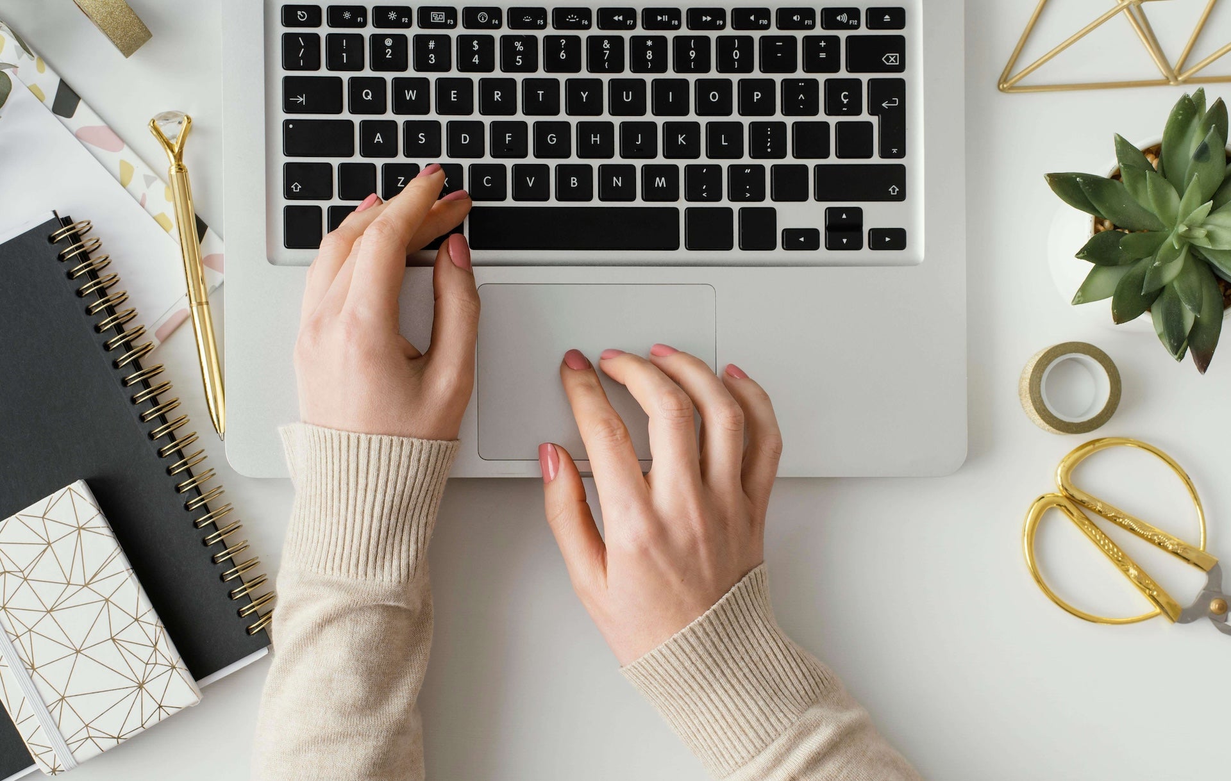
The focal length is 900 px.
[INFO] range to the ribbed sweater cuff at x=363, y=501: 0.371 meters
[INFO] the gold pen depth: 0.409 meters
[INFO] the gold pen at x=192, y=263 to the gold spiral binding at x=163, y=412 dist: 0.069 meters
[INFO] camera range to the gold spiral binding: 0.409 meters
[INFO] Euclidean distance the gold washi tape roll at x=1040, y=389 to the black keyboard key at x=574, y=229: 0.226 meters
